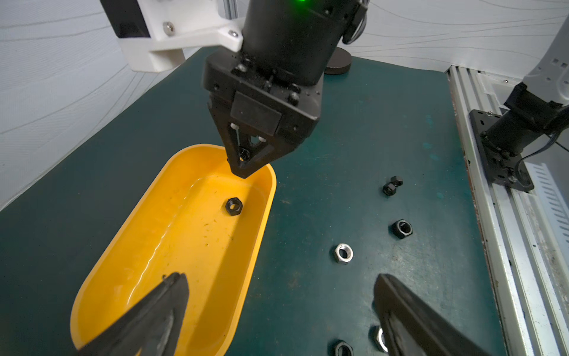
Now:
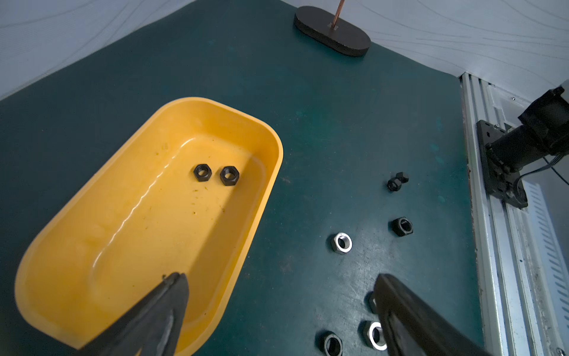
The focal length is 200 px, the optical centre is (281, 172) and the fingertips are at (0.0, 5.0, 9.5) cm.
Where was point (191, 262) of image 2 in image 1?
[208, 290]
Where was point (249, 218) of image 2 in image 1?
[253, 241]
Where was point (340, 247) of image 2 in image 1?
[342, 258]
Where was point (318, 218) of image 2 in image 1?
[319, 233]
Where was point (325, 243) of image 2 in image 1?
[328, 256]
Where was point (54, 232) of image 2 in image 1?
[95, 278]
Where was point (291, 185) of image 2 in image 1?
[290, 206]
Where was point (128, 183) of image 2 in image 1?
[150, 227]
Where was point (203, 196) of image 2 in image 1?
[213, 228]
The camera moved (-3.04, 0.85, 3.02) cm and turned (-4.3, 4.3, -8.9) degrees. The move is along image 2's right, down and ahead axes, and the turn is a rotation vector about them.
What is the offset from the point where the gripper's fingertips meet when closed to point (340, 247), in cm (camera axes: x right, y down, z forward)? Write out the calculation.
In image 1: (342, 258)
Lens distortion: small
Corrected for the turn = (342, 258) rotated by (4.3, -4.3, 8.9) degrees = (312, 246)
Disparity in x = 312 - 340 = -28 px
Pixels from centre = 312 - 281 = 31 px
Depth = (focal length * move right - pixels from centre * move ahead) / disparity = (200 * (-3.04) - 31 * 3.02) / (-28) = (-608 - 93.62) / (-28) = -701.62 / (-28) = 25.1 cm
Right of the camera ≈ 7.4 cm
Down from the camera ≈ 8.9 cm
Offset = (right, down, depth) - fingertips = (7.4, 8.9, 25.1) - (0.0, 5.0, 9.5) = (7.4, 3.9, 15.6) cm
Between the fingers? no
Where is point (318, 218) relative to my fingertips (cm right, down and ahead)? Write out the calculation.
In image 1: (319, 233)
Lens distortion: small
Corrected for the turn = (319, 233) rotated by (4.3, -4.3, 8.9) degrees = (295, 220)
Disparity in x = 295 - 318 = -23 px
Pixels from centre = 295 - 281 = 14 px
Depth = (focal length * move right - pixels from centre * move ahead) / disparity = (200 * (-3.04) - 14 * 3.02) / (-23) = (-608 - 42.28) / (-23) = -650.28 / (-23) = 28.3 cm
Right of the camera ≈ 5.2 cm
Down from the camera ≈ 6.1 cm
Offset = (right, down, depth) - fingertips = (5.2, 6.1, 28.3) - (0.0, 5.0, 9.5) = (5.2, 1.1, 18.8) cm
Between the fingers? no
